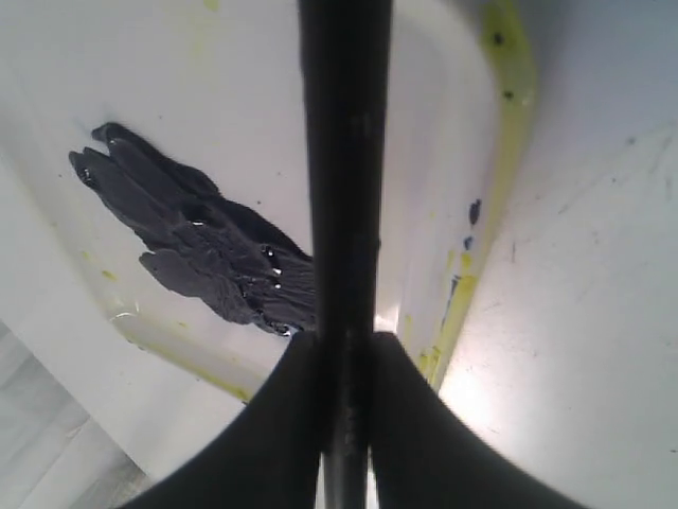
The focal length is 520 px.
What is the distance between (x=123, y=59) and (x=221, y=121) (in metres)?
0.034

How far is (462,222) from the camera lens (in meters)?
0.120

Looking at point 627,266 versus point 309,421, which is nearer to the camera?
point 309,421

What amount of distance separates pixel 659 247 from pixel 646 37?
0.046 m

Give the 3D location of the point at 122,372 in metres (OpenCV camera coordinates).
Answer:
(-0.184, 0.122, 0.450)

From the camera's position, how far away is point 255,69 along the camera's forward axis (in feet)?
0.423

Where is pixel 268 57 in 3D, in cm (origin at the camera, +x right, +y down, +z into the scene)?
(-1.6, -4.1, 12.5)

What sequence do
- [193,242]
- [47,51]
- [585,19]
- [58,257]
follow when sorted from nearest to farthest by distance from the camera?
[585,19]
[47,51]
[193,242]
[58,257]

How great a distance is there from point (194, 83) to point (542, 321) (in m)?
0.116

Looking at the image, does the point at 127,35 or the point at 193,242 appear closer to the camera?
the point at 127,35

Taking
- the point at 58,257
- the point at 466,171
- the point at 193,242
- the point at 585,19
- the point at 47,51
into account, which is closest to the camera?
the point at 585,19

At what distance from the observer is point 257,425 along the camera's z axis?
0.079 metres

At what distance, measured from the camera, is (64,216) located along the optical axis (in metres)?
0.249

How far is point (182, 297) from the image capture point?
0.257 m

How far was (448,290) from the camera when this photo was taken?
0.139 metres

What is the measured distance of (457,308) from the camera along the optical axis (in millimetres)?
140

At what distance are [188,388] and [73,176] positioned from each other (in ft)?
0.685

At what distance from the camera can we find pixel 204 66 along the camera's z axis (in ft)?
0.450

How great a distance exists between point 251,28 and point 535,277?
3.64 inches

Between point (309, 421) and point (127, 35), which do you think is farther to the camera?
point (127, 35)

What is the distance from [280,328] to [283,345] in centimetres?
1.8

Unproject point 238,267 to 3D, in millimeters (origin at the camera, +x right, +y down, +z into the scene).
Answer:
(-38, 14, 201)

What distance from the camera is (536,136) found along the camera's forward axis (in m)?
0.106
